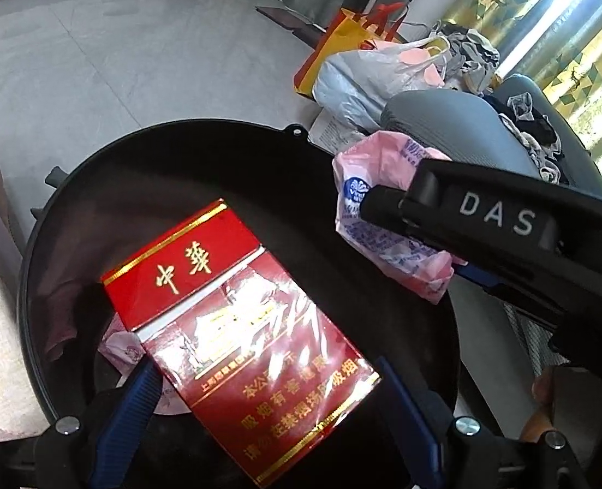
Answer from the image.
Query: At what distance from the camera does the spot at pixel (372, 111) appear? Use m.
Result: approximately 0.814 meters
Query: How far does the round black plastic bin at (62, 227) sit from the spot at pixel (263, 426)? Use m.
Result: approximately 0.115 meters
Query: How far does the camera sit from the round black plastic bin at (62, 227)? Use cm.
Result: approximately 11.9 centimeters
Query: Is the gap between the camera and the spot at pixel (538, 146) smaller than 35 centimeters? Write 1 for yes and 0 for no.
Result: 0
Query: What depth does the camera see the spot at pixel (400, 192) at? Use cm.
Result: approximately 14.0 centimeters
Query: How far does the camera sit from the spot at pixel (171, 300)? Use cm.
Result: approximately 10.5 centimeters
